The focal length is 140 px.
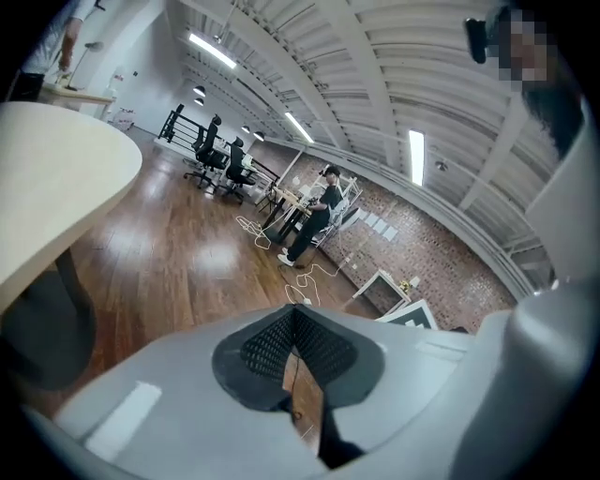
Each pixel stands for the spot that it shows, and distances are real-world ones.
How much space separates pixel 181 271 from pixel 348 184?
337.7 centimetres

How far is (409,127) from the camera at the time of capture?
1.474 meters

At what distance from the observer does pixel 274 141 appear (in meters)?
4.657

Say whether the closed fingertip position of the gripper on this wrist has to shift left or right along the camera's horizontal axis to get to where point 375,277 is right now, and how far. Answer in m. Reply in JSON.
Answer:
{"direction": "right", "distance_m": 1.401}

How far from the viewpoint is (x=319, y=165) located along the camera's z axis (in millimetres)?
3914

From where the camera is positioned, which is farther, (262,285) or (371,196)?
(371,196)

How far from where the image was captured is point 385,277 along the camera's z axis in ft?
6.879

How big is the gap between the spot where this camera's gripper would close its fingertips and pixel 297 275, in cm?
177.4

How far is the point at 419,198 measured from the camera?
88.33 inches

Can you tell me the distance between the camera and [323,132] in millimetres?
3311

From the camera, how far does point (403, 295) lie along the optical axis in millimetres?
1846

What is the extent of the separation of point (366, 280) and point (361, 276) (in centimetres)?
13.8

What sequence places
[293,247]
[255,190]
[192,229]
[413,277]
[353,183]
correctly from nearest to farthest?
[192,229]
[293,247]
[413,277]
[353,183]
[255,190]

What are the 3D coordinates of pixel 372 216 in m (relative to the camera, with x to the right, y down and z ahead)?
(1.668, -0.470, 2.852)

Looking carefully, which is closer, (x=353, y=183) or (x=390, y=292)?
(x=390, y=292)

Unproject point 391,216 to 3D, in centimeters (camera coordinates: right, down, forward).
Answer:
(198.0, -44.8, 260.5)

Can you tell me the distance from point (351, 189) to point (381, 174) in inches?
30.77

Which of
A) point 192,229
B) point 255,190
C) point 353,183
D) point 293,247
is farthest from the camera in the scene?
point 255,190

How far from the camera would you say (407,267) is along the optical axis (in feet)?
7.368

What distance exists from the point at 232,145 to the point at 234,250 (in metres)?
2.087

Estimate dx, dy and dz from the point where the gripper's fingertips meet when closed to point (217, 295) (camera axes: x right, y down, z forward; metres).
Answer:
(-0.556, 0.355, 0.762)

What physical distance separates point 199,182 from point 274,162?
3.101 metres

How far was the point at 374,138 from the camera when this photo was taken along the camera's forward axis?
2349mm

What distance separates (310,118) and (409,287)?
458.7 centimetres

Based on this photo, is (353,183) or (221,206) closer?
(221,206)

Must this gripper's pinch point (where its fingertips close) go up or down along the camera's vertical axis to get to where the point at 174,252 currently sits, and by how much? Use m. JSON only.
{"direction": "down", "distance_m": 0.062}

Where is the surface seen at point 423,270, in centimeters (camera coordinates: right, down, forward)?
(234.2, 61.1, 205.5)
